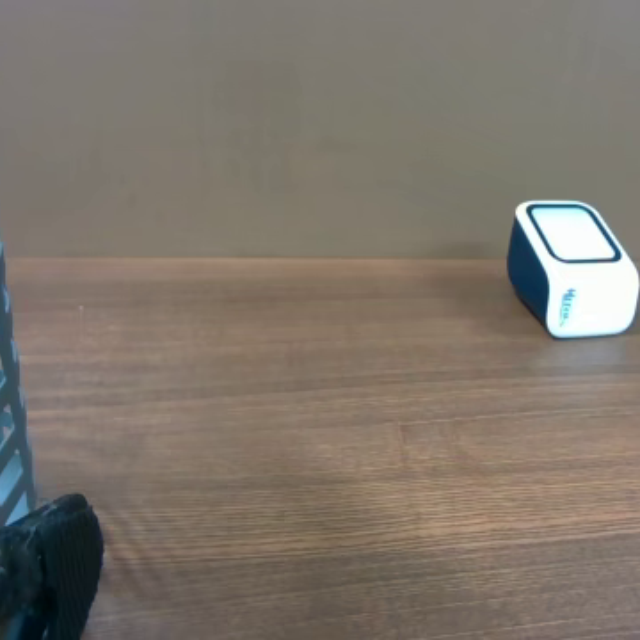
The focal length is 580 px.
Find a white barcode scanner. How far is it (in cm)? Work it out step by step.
Position in the image: (573, 276)
Endpoints: (509, 269), (635, 269)
Apparent size = 635 - 509 = 126 px
Actual size: about 11.6 cm
Distance = focal length * actual size / apparent size = 580 * 11.6 / 126 = 53.4 cm
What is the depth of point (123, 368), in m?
0.427
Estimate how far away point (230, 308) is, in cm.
52.1
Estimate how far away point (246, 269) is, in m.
0.595
